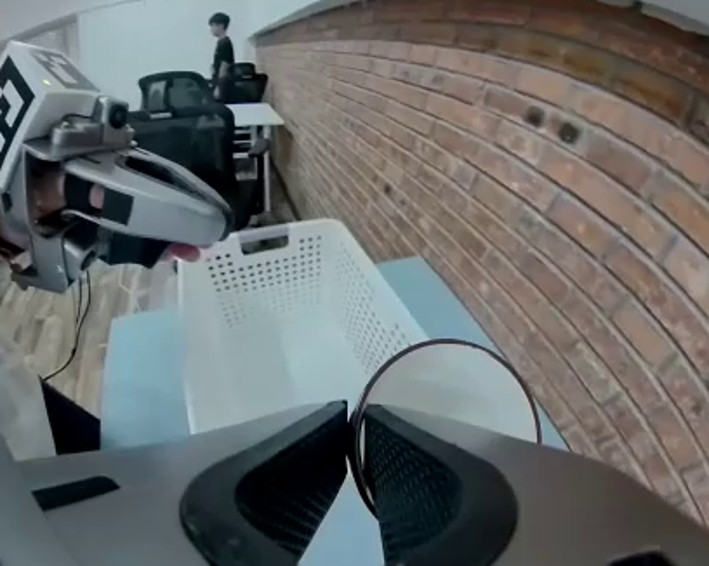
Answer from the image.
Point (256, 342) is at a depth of 49.4 cm.
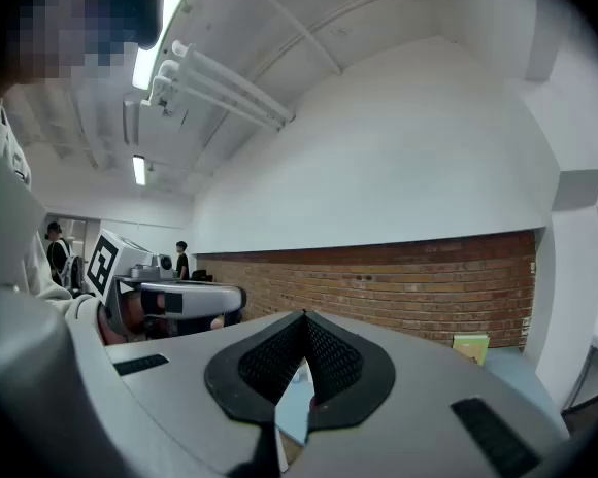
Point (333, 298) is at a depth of 114.5 cm.
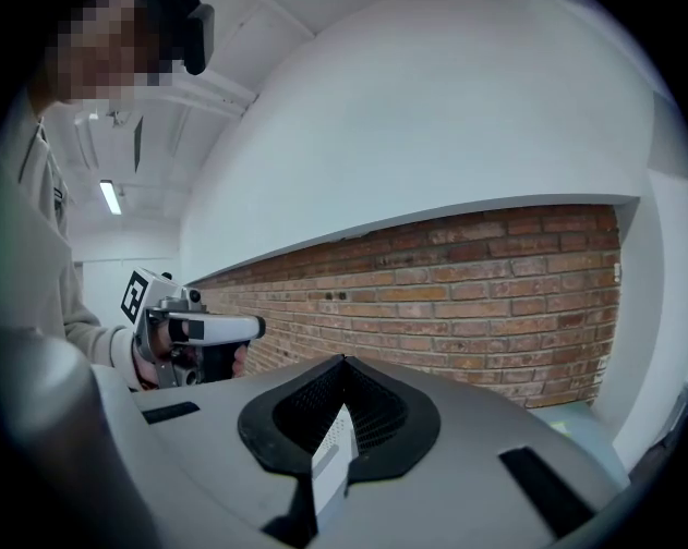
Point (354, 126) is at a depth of 44.1 cm.
